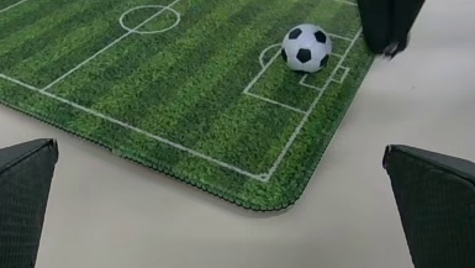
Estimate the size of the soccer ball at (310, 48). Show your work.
Physical span ~ 2.2 cm
Edge pixels: (281, 48), (331, 48)
Span in pixels = 331 - 281 = 50 px
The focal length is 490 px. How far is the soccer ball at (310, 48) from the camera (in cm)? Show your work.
Distance from the camera = focal length * physical span / span in pixels = 490 * 2.2 / 50 = 21.6 cm
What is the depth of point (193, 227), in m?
0.16
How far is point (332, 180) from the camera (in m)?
0.17
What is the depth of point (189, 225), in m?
0.16
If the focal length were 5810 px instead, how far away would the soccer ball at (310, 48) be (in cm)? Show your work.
Distance from the camera = focal length * physical span / span in pixels = 5810 * 2.2 / 50 = 255.6 cm
